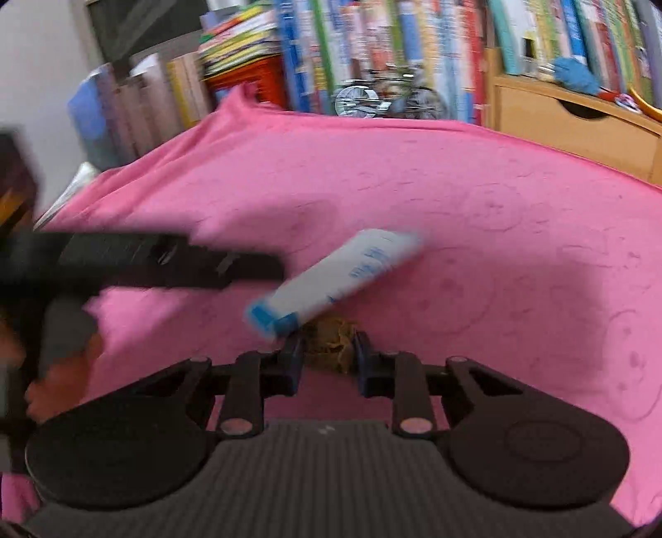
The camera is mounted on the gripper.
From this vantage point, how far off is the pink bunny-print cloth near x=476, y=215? Maybe 0.235 meters.
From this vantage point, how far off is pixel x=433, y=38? Maybe 0.346 meters.
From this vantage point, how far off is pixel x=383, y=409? Maybe 0.143 meters.
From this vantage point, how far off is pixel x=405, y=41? Maybe 0.382 meters.
